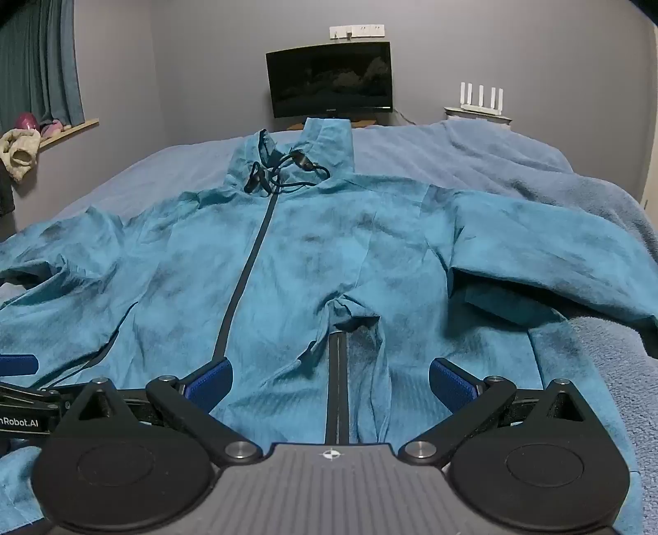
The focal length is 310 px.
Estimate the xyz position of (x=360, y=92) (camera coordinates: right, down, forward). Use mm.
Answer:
(161, -1135, 1506)

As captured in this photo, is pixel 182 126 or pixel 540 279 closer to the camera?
pixel 540 279

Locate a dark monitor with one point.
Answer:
(329, 78)

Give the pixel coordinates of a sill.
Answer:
[83, 127]

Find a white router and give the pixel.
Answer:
(482, 108)

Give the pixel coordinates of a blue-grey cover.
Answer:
(513, 164)

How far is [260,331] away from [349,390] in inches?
4.78

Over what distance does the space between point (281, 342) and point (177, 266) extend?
0.24 m

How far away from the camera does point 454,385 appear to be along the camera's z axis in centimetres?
10.1

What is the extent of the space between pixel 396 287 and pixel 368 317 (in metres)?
0.05

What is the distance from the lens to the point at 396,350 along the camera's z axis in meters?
0.26

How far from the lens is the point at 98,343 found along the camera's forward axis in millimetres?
309

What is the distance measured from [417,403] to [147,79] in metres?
2.83

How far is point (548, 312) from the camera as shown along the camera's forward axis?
0.606 ft

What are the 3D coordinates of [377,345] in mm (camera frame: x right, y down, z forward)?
(40, 50, 271)

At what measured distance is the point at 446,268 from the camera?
1.056ft

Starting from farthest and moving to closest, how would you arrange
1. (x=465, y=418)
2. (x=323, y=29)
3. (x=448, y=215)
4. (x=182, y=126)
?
(x=182, y=126) → (x=323, y=29) → (x=448, y=215) → (x=465, y=418)

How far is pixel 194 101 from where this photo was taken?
187.9cm

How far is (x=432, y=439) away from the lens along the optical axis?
0.06 meters

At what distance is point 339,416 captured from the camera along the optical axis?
22.8 cm

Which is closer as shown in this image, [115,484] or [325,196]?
[115,484]
